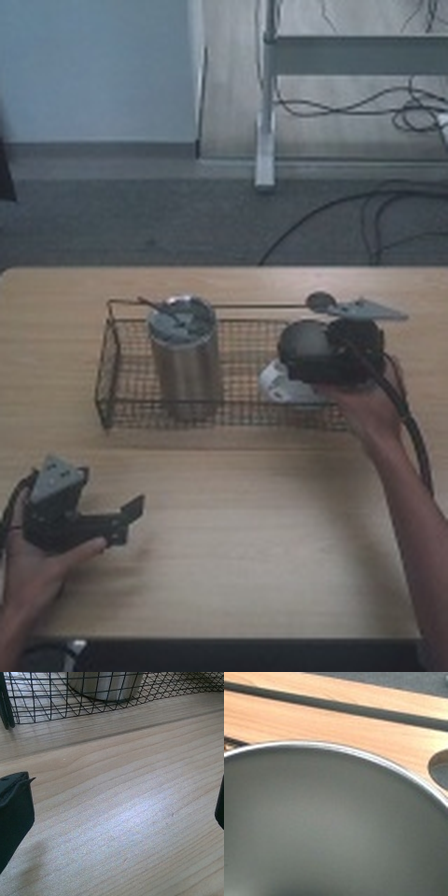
How far away does the spot at [304, 852] sit from the point where this was shot? Use inches.
4.4

depth from camera for the upright steel cup at [304, 877]
Use inches.
4.5

How far does the spot at [422, 692] lie from the point of view of this shot? Use inches.
58.5

How far away from the viewer does the spot at [381, 864] sit? Use inches.
4.1

I need the actual distance from the upright steel cup at [304, 877] to the spot at [325, 864], not the on-screen one. Use inches.
0.3

The spot at [429, 687] — depth? Use inches.
59.4

